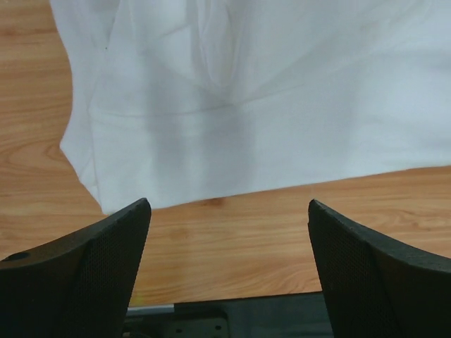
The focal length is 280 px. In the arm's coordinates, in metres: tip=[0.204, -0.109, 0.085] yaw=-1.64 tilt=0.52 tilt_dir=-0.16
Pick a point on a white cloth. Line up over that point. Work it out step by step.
White cloth: pixel (207, 98)
Going straight down, the gripper lands at: (224, 165)
Offset right in the image ≈ -0.013 m
Offset up in the image ≈ 0.052 m
Image right, in the arm's axes = (cos(yaw), sin(yaw)) = (cos(-1.64), sin(-1.64)) = (-0.069, -0.998)
Image up, in the arm's axes = (-sin(yaw), cos(yaw)) = (0.998, -0.069)
Move = offset right × image right + offset up × image up = -0.013 × (-0.069, -0.998) + 0.052 × (0.998, -0.069) = (0.053, 0.009) m
Target = tip + move = (0.204, -0.109) + (0.053, 0.009) = (0.257, -0.100) m
Distance to move = √(0.053² + 0.009²) = 0.054 m
Lined up before moving (within 0.02 m)? 0.054 ≥ 0.02, so no
